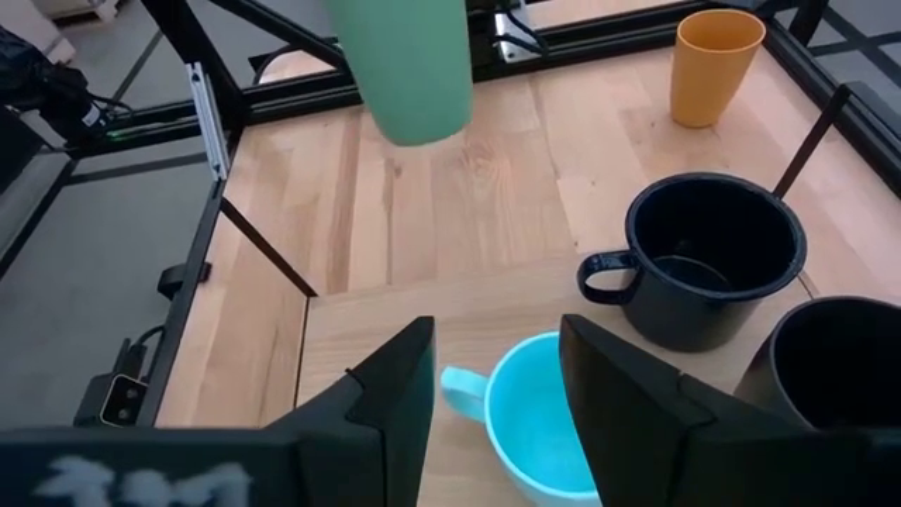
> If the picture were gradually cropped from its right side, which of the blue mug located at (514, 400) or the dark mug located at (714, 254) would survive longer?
the blue mug
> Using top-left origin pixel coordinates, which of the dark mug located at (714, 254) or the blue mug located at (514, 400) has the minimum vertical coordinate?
the dark mug
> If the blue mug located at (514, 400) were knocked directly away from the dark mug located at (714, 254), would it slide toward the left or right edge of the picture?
left
